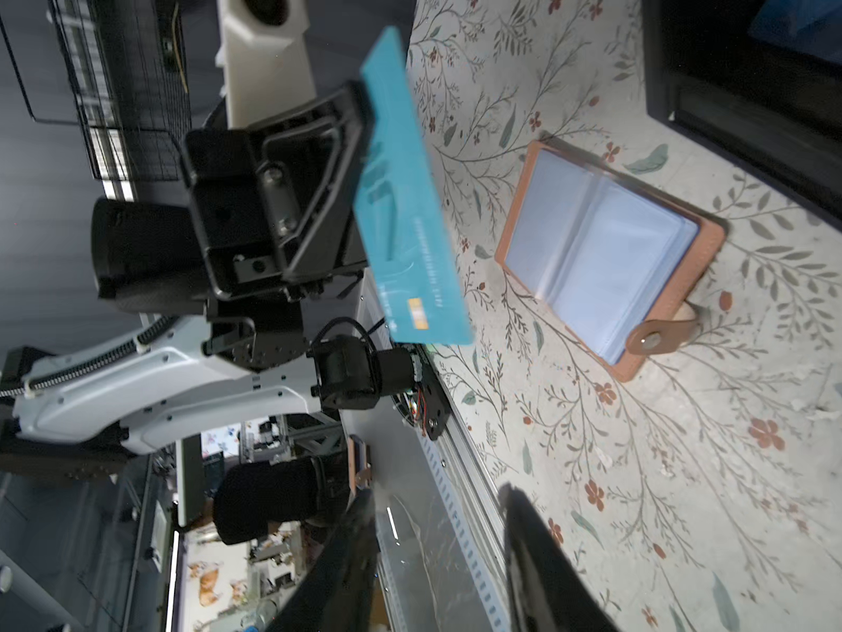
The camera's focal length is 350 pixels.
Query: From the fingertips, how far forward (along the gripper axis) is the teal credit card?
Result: Close to 51 millimetres.
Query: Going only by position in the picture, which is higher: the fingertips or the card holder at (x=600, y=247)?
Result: The card holder at (x=600, y=247) is higher in the picture.
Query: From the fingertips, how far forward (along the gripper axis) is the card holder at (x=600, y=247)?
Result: Close to 168 millimetres.
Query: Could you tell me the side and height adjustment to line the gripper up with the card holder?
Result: Approximately 103 millimetres right and 17 millimetres up.
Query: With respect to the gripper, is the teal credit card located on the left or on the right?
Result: Left, I think.
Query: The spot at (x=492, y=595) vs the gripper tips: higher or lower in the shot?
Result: In the shot, the spot at (x=492, y=595) appears lower than the gripper tips.
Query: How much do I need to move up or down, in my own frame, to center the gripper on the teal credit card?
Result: It's 65 millimetres up.
